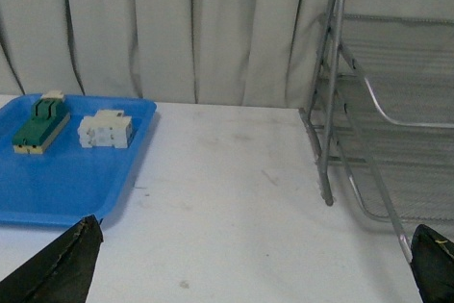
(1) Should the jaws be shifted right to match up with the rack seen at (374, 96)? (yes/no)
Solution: Yes.
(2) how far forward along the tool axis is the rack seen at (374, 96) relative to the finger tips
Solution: 270 millimetres.
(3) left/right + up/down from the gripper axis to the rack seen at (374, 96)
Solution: Right by 149 millimetres, down by 82 millimetres.
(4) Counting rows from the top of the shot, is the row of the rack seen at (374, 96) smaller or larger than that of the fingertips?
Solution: Smaller.
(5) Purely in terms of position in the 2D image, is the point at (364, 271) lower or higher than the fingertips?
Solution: Lower.
